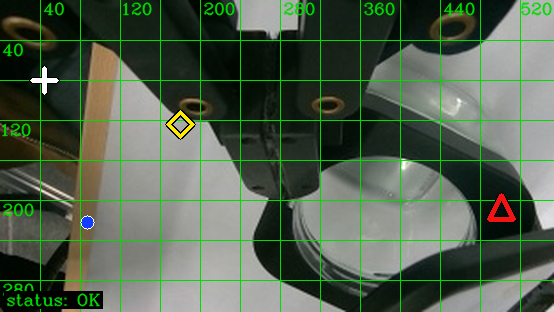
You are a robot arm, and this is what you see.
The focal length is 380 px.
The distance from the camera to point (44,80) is 31 cm.
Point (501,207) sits 10 cm from the camera.
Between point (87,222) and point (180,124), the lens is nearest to point (180,124).
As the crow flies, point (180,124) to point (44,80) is 16 cm.
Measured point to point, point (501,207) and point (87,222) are 27 cm apart.
